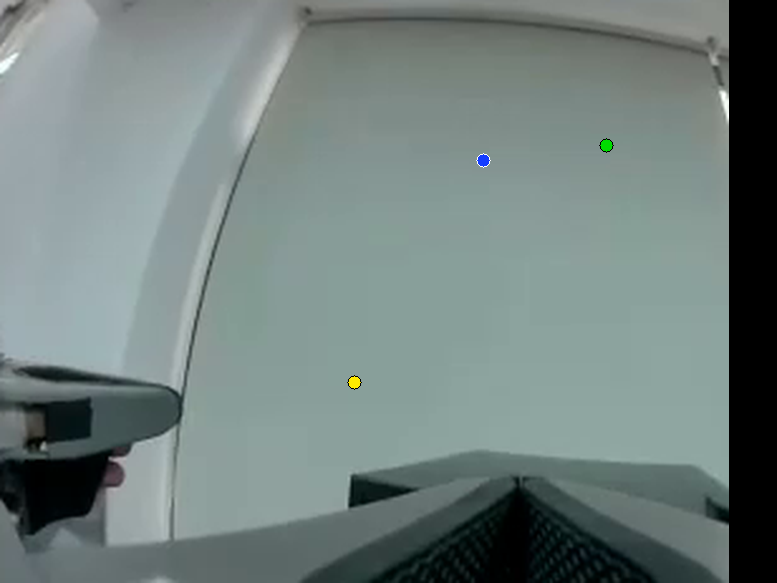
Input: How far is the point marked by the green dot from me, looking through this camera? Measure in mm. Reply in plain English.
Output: It's roughly 1016mm from the lens.
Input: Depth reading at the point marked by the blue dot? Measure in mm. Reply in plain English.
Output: Roughly 1137mm from the viewpoint.
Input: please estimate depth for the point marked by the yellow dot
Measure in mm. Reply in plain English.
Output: Looks like 1064mm.
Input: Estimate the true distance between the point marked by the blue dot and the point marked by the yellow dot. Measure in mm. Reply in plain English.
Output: It's about 771mm.
